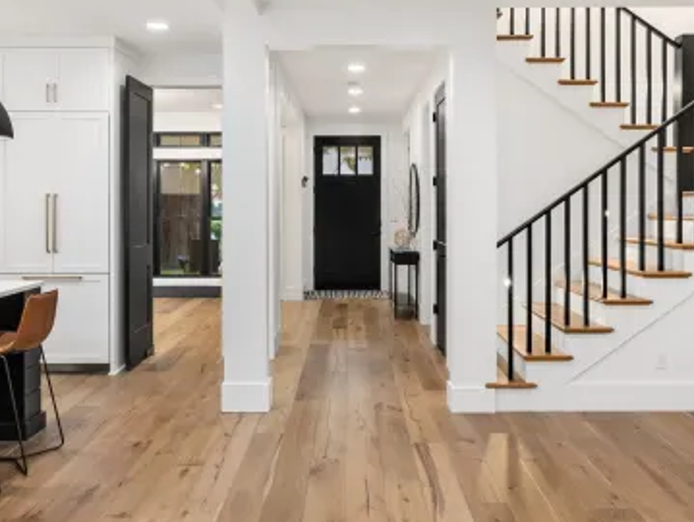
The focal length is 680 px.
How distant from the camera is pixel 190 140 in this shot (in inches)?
412

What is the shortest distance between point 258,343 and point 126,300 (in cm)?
166

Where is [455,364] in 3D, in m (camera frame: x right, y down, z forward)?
(0.72, 0.68, 4.58)

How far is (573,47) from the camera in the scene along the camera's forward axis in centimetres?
567

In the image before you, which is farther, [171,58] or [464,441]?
[171,58]

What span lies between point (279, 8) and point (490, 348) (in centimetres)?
265

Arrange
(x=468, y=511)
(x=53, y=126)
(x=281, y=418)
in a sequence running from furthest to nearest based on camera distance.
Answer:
(x=53, y=126) > (x=281, y=418) > (x=468, y=511)

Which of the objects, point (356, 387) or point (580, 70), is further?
point (580, 70)

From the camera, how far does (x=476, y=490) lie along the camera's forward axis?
3323 millimetres

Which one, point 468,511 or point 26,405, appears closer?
point 468,511

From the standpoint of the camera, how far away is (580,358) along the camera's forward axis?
4629mm

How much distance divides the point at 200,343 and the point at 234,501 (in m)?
3.90

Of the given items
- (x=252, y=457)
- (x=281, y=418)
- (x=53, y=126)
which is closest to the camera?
(x=252, y=457)

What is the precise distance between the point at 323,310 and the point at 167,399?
13.5 feet

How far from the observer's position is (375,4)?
443 centimetres

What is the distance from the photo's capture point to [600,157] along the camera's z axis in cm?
576

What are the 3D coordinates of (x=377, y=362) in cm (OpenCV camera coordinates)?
(27, 88, 603)

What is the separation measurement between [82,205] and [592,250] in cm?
424

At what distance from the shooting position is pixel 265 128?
178 inches

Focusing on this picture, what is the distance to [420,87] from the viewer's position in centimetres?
730

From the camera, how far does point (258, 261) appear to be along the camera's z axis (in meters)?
4.54

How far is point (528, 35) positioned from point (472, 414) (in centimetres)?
320

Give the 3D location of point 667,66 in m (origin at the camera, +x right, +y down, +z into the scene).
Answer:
(2.83, -1.72, 6.01)
